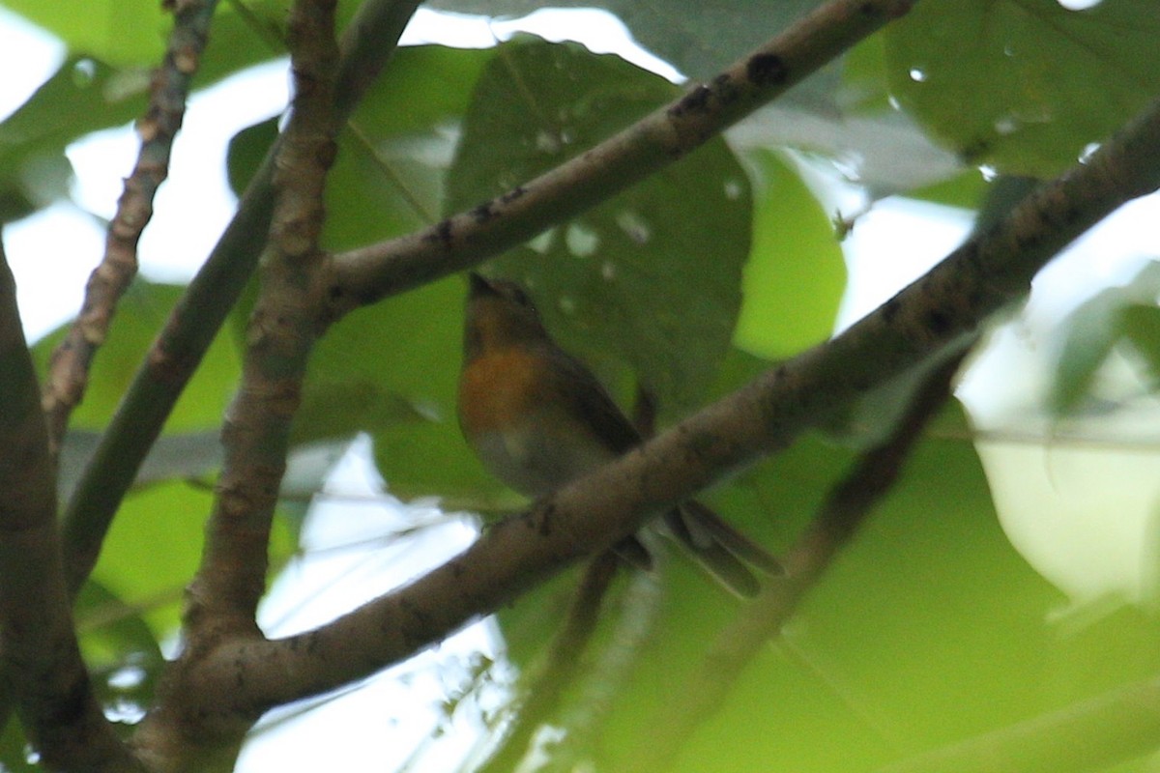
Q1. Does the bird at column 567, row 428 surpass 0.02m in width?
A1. Yes

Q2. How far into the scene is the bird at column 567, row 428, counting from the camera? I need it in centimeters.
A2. 72.4cm.

